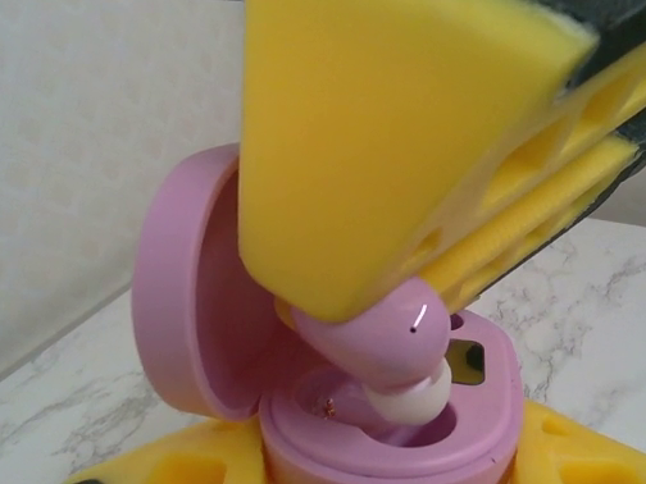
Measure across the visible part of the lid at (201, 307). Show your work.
True span ≈ 3.3 cm
Edges: (170, 174), (227, 419)
Span in the image = √((227 - 170)² + (419 - 174)²) = 252 px
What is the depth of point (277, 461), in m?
0.065
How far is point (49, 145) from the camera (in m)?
0.509
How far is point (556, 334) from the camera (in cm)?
46.7
